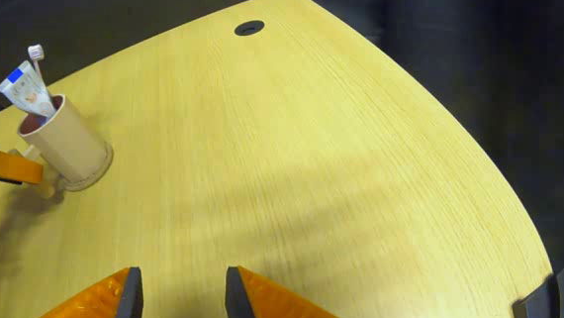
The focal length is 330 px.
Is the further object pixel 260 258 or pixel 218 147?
pixel 218 147

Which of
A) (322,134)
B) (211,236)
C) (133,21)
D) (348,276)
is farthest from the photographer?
(133,21)

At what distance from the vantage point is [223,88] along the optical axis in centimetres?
40.2

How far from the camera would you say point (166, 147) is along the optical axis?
35.2cm

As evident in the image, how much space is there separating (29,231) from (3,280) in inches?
3.39

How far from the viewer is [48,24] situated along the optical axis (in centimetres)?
43.9

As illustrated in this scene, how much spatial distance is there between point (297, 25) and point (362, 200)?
1.138ft

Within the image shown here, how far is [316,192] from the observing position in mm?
272

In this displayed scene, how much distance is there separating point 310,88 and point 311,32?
0.476 ft

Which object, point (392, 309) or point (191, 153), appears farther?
point (191, 153)

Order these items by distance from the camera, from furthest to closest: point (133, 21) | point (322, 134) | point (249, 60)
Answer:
1. point (133, 21)
2. point (249, 60)
3. point (322, 134)

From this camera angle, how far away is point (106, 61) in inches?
21.92

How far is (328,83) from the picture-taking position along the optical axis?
1.181 feet

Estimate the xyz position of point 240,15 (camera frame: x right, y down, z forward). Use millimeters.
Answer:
(-62, -305, 542)

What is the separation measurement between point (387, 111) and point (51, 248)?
1.310 feet

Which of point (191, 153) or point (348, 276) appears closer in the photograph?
point (348, 276)

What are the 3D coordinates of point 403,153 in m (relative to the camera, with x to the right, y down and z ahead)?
(0.112, -0.004, 0.276)

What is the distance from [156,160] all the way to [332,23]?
0.344 m

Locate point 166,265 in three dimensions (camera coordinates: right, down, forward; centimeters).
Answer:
(-9.3, 10.6, 24.8)

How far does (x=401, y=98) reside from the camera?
318 millimetres

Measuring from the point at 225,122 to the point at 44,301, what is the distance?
12.07 inches

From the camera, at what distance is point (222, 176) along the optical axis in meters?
0.305

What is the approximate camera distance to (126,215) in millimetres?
294
